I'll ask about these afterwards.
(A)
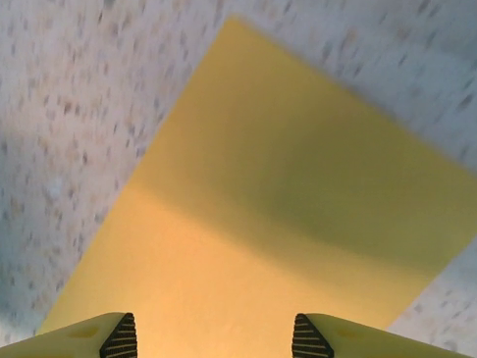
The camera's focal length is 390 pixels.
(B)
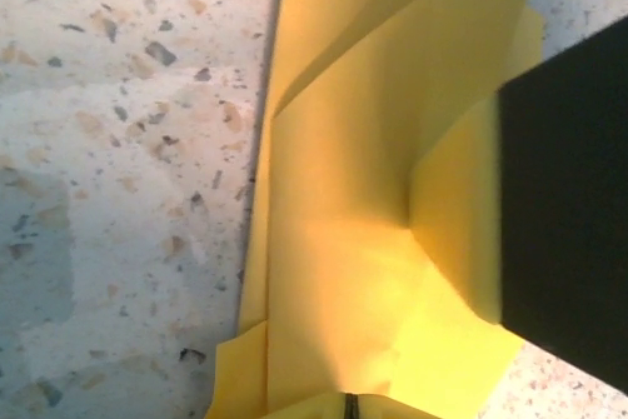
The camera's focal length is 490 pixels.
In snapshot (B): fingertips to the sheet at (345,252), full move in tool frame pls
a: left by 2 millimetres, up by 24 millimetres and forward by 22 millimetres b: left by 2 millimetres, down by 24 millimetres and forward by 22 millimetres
a
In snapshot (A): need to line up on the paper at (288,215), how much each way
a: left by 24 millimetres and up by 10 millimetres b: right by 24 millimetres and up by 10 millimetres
b
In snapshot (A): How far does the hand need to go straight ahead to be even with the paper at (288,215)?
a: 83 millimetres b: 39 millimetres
b
